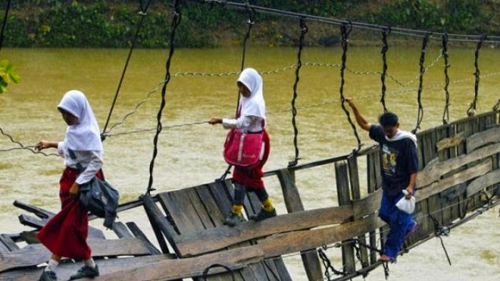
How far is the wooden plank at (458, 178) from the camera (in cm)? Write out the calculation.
Opposite edges: (415, 196), (491, 165)
True size: about 42.2 cm
Size in pixels = sqrt((491 - 415)^2 + (196 - 165)^2) = 82 px
Focal length: about 1650 px
Distance = focal length * true size / size in pixels = 1650 * 42.2 / 82 = 849.1 cm
